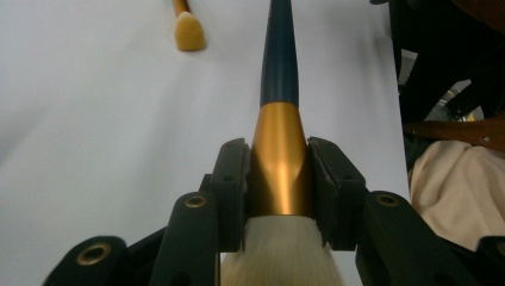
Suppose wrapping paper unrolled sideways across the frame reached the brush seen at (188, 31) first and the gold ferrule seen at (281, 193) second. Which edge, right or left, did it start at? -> Left
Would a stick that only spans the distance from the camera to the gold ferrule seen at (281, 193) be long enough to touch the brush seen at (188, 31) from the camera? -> No
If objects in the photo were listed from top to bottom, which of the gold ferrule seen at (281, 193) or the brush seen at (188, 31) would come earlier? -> The brush
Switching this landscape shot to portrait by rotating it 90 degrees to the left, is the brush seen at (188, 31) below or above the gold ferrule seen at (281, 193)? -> Below
